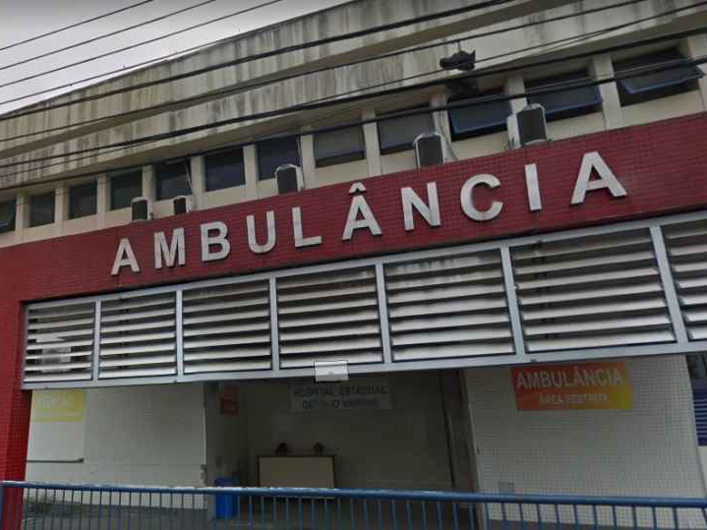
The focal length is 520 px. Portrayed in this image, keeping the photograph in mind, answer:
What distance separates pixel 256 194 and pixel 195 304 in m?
4.73

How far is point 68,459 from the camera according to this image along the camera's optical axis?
35.1 feet

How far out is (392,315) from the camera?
5779mm

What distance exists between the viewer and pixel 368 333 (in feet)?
19.1

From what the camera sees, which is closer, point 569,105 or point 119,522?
point 119,522

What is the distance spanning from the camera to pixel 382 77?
402 inches

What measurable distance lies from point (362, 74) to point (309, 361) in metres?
6.59

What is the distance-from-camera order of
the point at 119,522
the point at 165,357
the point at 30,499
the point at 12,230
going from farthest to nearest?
the point at 12,230 > the point at 30,499 > the point at 165,357 > the point at 119,522

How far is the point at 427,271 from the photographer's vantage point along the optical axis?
5.78 m

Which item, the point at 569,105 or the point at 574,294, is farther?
the point at 569,105

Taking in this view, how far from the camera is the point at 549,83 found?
32.7 ft

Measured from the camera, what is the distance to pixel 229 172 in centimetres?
1122

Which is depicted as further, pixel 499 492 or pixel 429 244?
pixel 499 492

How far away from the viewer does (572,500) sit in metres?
4.24

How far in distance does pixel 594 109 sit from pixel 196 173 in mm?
7946

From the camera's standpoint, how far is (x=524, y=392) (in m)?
8.68

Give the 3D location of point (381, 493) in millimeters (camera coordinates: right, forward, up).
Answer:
(230, 4603, -2006)

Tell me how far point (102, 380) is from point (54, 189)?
792 centimetres

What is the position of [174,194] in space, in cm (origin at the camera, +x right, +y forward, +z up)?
(-408, 1149, 161)

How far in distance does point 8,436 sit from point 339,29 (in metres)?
9.33

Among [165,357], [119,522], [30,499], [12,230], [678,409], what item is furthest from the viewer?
[12,230]

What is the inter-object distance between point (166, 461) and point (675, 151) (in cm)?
970

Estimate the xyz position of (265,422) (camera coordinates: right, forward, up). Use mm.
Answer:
(-2047, 11886, -3640)
